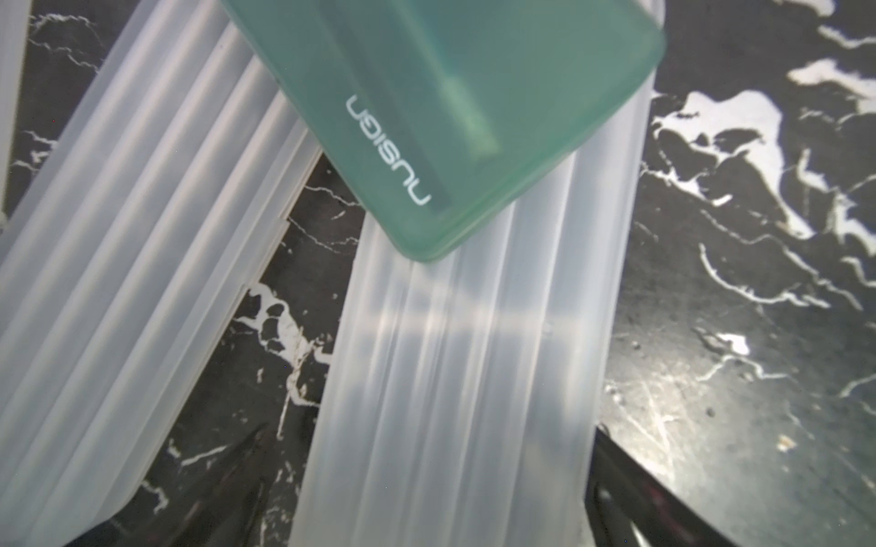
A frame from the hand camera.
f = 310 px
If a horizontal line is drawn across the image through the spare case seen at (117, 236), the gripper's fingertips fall below it.
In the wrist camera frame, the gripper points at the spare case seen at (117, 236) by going up.
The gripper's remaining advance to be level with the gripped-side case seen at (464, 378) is 9 mm.
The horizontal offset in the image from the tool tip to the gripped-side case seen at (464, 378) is 11 mm right.
